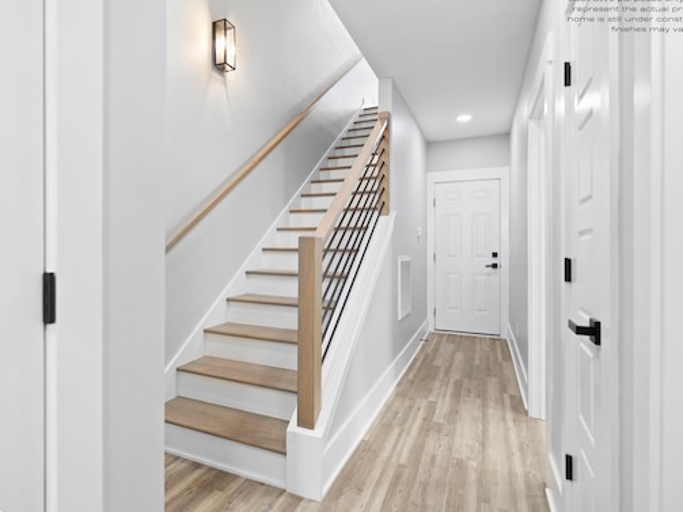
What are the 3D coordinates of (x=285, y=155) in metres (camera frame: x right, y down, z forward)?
(-0.52, -0.93, 3.64)

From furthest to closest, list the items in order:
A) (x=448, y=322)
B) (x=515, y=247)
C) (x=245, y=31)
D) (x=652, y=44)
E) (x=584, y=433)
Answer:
1. (x=448, y=322)
2. (x=515, y=247)
3. (x=245, y=31)
4. (x=584, y=433)
5. (x=652, y=44)

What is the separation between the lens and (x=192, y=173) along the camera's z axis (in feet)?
8.54

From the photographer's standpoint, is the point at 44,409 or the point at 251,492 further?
the point at 251,492

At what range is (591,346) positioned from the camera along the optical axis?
1.25 meters

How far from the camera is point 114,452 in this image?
33.1 inches

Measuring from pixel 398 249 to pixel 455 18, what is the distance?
170cm

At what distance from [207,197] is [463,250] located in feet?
11.4

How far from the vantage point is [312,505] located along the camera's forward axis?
1767 mm

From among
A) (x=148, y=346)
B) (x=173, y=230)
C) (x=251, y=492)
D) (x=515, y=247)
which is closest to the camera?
(x=148, y=346)

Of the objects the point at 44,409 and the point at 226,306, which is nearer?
the point at 44,409

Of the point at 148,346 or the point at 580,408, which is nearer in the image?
the point at 148,346

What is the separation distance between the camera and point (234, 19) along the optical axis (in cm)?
297

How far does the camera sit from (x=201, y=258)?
8.76ft

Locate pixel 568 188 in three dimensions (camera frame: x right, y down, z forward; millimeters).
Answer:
(859, -260, 1570)

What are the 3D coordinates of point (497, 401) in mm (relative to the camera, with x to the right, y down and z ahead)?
(1155, 1082, 3055)

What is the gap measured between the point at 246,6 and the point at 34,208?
9.93 ft

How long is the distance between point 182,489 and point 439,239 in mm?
4193

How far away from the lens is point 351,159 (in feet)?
14.4

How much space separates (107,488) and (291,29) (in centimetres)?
393

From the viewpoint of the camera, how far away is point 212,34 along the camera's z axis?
274 centimetres

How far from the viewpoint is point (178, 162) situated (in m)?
2.47

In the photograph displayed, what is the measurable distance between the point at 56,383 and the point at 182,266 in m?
1.80
